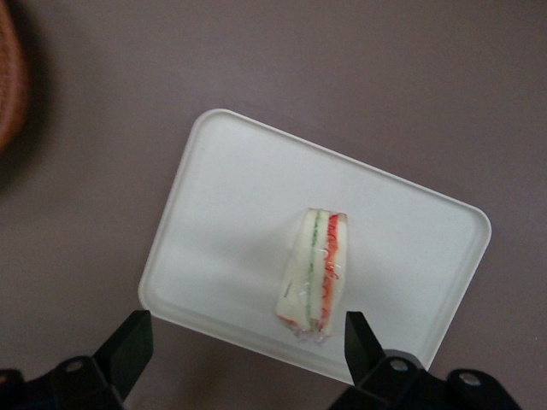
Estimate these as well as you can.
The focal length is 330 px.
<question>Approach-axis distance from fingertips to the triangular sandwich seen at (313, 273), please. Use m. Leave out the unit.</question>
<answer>0.203</answer>
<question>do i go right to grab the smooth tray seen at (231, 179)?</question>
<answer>no</answer>
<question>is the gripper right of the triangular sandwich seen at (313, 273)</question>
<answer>no</answer>
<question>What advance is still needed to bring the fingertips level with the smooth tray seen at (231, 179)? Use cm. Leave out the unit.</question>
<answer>23.9</answer>
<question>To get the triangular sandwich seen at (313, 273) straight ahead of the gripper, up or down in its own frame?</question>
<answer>down</answer>
